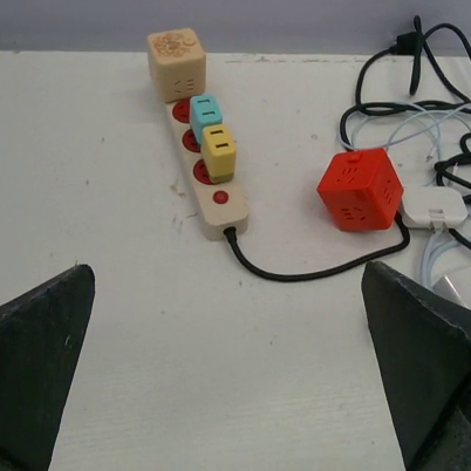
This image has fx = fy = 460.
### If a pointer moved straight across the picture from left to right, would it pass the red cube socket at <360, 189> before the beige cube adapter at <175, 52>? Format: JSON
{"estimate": "no"}

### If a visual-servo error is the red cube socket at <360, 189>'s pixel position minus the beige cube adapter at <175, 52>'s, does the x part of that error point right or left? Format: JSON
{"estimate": "right"}

